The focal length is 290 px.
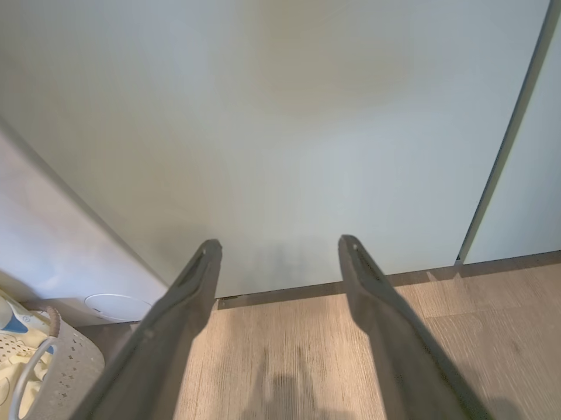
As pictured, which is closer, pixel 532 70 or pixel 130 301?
pixel 532 70

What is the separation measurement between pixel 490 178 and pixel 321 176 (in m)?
0.180

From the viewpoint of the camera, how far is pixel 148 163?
25.1cm

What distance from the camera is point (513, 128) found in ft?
0.804

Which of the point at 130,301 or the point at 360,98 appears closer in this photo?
the point at 360,98

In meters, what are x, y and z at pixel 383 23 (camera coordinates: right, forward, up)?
(0.067, 0.181, 0.121)

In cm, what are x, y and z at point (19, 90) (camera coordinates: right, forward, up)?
(-19.2, 19.9, 8.8)

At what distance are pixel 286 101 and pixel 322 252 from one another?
8.21 inches

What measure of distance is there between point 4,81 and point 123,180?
0.110 meters

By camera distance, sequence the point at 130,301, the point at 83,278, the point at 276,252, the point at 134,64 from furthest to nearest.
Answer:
the point at 130,301 → the point at 83,278 → the point at 276,252 → the point at 134,64

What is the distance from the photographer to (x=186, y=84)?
203 millimetres

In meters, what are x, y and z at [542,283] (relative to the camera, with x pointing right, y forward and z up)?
(0.424, 0.442, -0.119)

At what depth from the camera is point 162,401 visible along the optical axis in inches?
2.45

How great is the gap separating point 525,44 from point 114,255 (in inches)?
17.78

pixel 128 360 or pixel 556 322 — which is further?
pixel 556 322

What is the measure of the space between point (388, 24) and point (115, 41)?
178 mm

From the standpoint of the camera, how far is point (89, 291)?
1.395 ft

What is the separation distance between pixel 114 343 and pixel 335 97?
23.02 inches

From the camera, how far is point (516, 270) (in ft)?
1.523

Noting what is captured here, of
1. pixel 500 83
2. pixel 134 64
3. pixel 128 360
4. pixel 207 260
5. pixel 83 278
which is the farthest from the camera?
pixel 83 278

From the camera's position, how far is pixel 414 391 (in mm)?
62

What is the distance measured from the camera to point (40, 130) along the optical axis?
0.223 m

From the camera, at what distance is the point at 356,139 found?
0.801 ft
